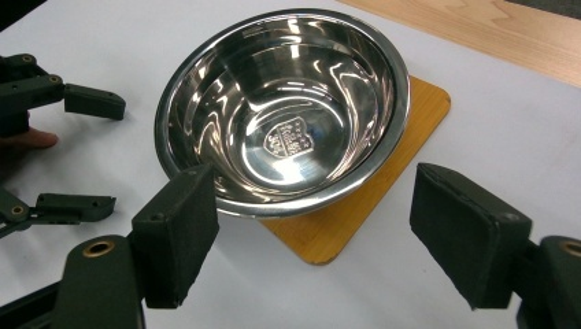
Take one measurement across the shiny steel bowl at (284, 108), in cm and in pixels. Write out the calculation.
Actual size ≈ 13.5 cm
Edges: (156, 113), (406, 113)
Apparent size = 406 - 156 = 250 px
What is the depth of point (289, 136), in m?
0.20
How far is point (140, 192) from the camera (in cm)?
20.9
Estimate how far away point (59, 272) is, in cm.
19.3
